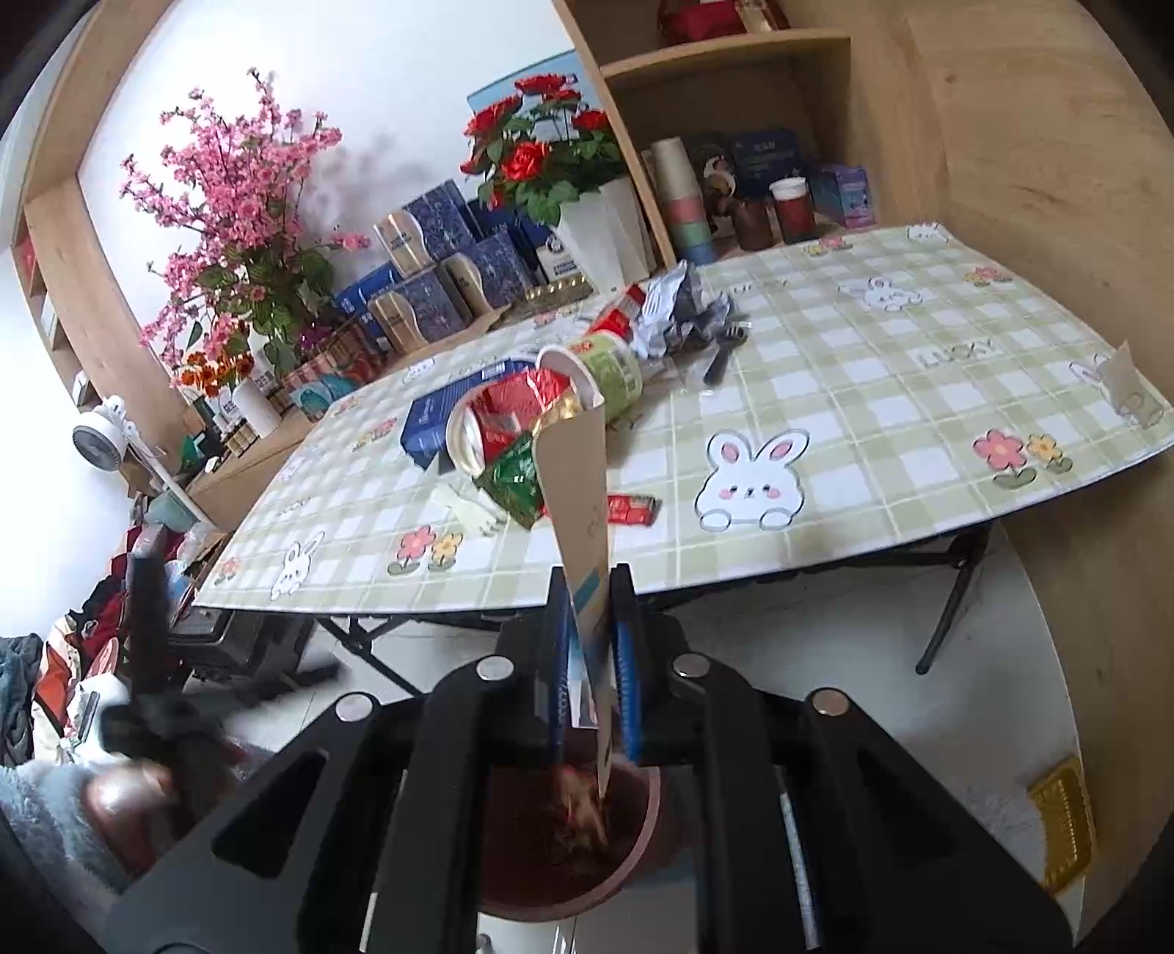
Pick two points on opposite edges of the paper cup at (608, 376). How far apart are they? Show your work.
Physical span: about 7.1 cm
Edge pixels: (569, 343), (635, 399)
Span in pixels = sqrt((635 - 569)^2 + (399 - 343)^2) = 87 px
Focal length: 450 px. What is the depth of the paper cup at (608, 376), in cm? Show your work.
Distance = focal length * physical span / span in pixels = 450 * 7.1 / 87 = 36.7 cm
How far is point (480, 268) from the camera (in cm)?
91.4
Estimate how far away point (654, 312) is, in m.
0.43
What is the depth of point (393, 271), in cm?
99.6
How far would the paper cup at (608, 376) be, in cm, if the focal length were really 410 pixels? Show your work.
Distance = focal length * physical span / span in pixels = 410 * 7.1 / 87 = 33.5 cm
